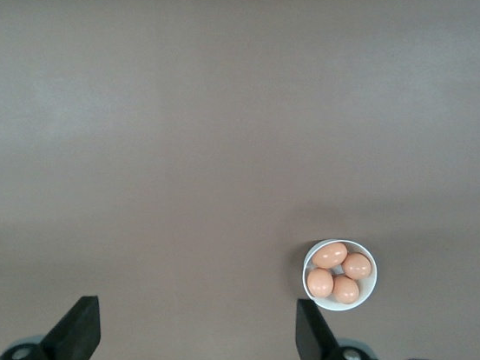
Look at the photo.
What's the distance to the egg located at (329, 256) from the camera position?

about 539 millimetres

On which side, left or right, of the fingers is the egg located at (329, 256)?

right

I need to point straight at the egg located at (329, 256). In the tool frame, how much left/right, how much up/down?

right by 186 millimetres / down by 100 millimetres

